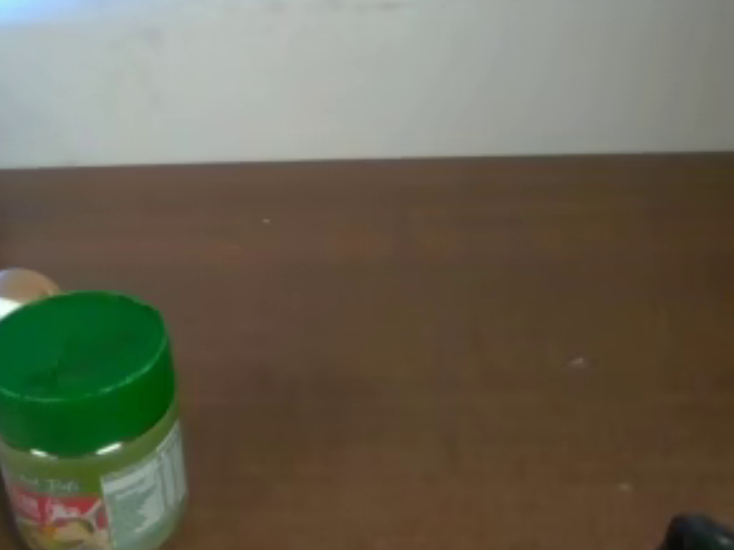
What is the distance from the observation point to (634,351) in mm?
431

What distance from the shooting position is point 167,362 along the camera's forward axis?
0.895ft

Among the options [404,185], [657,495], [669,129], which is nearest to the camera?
[657,495]

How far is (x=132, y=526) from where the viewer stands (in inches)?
11.09

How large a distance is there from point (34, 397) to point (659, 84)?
52.6 cm

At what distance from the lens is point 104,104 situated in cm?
58.9

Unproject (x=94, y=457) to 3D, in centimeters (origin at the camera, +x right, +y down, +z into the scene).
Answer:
(-8.9, 6.0, 25.8)

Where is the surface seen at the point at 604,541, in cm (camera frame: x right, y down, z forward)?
(8.6, 9.9, 32.4)

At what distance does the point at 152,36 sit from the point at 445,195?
0.236 meters

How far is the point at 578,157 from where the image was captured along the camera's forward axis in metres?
0.642

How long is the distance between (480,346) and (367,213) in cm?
15.7

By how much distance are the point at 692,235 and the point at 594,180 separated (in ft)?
0.296

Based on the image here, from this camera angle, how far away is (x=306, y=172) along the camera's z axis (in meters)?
0.608

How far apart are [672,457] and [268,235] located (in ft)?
0.872

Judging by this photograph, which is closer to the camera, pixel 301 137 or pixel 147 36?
pixel 147 36

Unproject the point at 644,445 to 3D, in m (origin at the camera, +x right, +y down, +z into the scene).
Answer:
(0.115, 0.072, 0.372)

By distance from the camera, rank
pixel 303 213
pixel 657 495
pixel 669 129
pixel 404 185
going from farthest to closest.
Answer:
pixel 669 129 > pixel 404 185 > pixel 303 213 > pixel 657 495

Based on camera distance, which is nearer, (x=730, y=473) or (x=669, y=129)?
(x=730, y=473)

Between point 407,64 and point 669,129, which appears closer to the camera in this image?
point 407,64

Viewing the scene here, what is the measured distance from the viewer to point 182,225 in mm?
530

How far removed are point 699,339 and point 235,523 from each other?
0.258 meters

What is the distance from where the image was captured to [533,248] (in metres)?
0.519

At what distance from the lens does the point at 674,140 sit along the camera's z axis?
654 millimetres
